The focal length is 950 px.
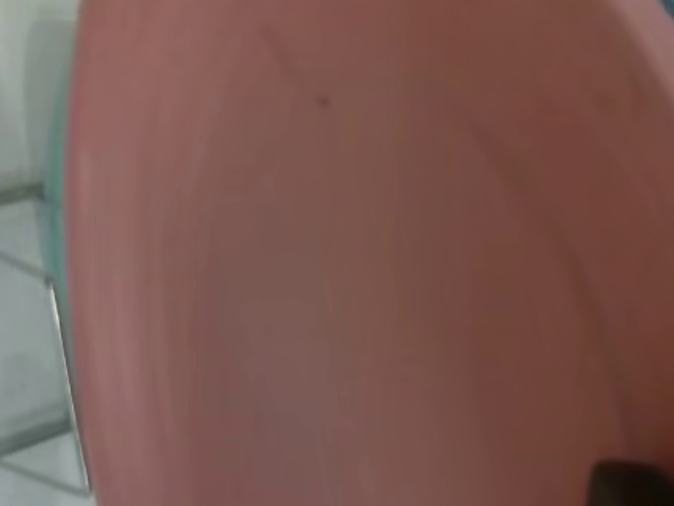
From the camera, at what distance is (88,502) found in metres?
0.355

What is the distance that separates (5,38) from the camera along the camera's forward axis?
0.331 meters

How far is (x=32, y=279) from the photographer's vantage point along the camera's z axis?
1.111 ft

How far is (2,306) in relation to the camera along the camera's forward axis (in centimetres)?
33.3

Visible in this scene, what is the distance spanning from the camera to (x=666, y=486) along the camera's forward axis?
11.6 centimetres

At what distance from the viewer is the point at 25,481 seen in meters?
0.340

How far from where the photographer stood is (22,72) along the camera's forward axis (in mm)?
335

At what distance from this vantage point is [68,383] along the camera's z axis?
342mm
